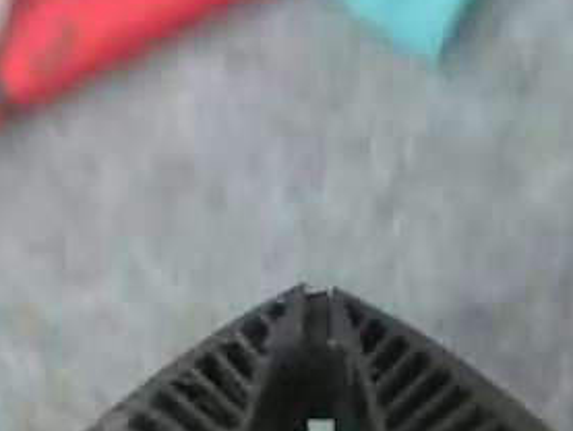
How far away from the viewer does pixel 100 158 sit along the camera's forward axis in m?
0.176

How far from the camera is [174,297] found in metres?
0.168

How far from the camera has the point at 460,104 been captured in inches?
6.67

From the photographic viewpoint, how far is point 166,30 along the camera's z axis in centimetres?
17.4

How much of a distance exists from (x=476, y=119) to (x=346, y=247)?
0.110ft

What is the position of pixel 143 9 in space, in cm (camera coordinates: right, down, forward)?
(-2.6, -3.7, 17.2)

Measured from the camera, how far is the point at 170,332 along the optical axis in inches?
6.55

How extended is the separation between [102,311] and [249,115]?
1.71 inches

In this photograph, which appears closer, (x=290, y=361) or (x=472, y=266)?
(x=290, y=361)

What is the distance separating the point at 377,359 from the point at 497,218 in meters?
0.059

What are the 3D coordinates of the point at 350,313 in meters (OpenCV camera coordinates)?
(0.008, 0.013, 0.123)

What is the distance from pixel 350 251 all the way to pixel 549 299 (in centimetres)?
3.6

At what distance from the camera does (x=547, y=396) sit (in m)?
0.156

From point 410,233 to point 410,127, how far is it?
2.0 centimetres

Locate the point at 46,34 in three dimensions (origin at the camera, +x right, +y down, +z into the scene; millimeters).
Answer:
(-43, -33, 174)

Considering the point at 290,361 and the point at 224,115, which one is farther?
the point at 224,115

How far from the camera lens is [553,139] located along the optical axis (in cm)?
16.6

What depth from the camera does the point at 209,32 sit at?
0.179 metres

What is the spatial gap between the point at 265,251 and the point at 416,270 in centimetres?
2.7

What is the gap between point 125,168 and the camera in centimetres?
17.4
